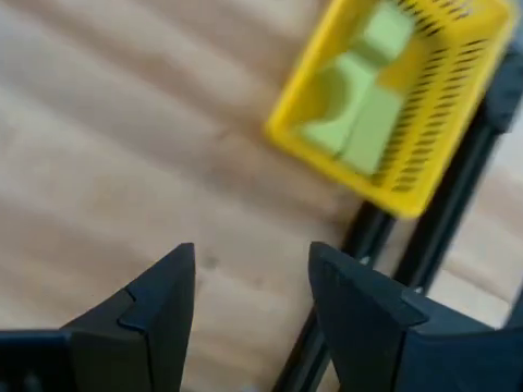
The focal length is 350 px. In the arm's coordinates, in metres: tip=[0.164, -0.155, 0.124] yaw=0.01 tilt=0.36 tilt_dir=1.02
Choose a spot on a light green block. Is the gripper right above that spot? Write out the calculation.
Light green block: pixel (362, 154)
Where the gripper would land: (198, 211)
Error right in the picture: about 0.116 m
Error up in the picture: about 0.041 m
Picture right, in the arm's axes = (cos(yaw), sin(yaw)) = (cos(0.01), sin(0.01)) = (1.000, 0.010)
Picture up, in the arm's axes = (-sin(yaw), cos(yaw)) = (-0.010, 1.000)
Move = error right * picture right + error up * picture up = 0.116 * (1.000, 0.010) + 0.041 * (-0.010, 1.000) = (0.116, 0.042) m
Target = tip + move = (0.164, -0.155) + (0.116, 0.042) = (0.280, -0.113) m
Distance to move = sqrt(0.116^2 + 0.042^2) = 0.123 m
Lined up (within 0.02 m)? 0.123 >= 0.02, so no
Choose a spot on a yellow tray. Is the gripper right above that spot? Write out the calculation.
Yellow tray: pixel (439, 74)
Where the gripper would land: (198, 211)
Error right in the picture: about 0.176 m
Error up in the picture: about 0.100 m
Picture right, in the arm's axes = (cos(yaw), sin(yaw)) = (cos(0.01), sin(0.01)) = (1.000, 0.010)
Picture up, in the arm's axes = (-sin(yaw), cos(yaw)) = (-0.010, 1.000)
Move = error right * picture right + error up * picture up = 0.176 * (1.000, 0.010) + 0.100 * (-0.010, 1.000) = (0.175, 0.102) m
Target = tip + move = (0.164, -0.155) + (0.175, 0.102) = (0.339, -0.053) m
Distance to move = sqrt(0.175^2 + 0.102^2) = 0.203 m
Lined up (within 0.02 m)? 0.203 >= 0.02, so no
